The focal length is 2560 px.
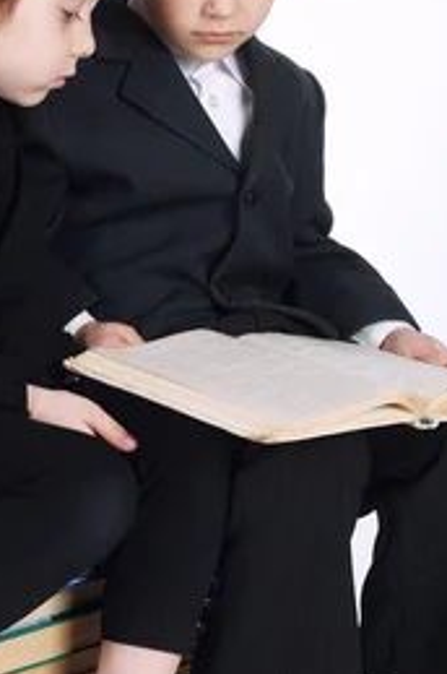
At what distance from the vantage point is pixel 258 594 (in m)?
2.47

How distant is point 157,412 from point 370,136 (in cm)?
177

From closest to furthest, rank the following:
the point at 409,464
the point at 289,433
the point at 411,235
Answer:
the point at 289,433, the point at 409,464, the point at 411,235

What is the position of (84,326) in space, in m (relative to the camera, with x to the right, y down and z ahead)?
(-0.14, -0.01, 2.66)

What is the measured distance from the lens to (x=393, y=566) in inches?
106

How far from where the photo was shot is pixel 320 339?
2.71 meters

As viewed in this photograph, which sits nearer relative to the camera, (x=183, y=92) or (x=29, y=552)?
(x=29, y=552)

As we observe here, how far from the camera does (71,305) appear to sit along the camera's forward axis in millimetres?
2646

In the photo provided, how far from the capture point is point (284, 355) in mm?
2532

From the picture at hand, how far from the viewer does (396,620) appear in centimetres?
270

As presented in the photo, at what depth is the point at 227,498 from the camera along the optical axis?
248cm

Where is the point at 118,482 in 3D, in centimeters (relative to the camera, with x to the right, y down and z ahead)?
(-10, 13, 237)

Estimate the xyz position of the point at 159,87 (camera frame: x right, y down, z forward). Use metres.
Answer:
(-0.07, -0.27, 2.74)

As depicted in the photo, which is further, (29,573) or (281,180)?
(281,180)

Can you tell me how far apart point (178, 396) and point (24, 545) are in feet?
0.64

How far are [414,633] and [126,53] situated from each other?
0.69m

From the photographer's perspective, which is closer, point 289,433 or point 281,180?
point 289,433

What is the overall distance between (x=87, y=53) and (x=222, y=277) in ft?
1.18

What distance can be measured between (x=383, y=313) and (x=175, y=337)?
0.35m

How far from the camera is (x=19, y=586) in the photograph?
7.60 feet

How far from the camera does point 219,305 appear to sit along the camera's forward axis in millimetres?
2754

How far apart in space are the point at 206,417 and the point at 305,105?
26.5 inches

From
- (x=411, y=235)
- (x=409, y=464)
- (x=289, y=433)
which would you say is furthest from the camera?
(x=411, y=235)
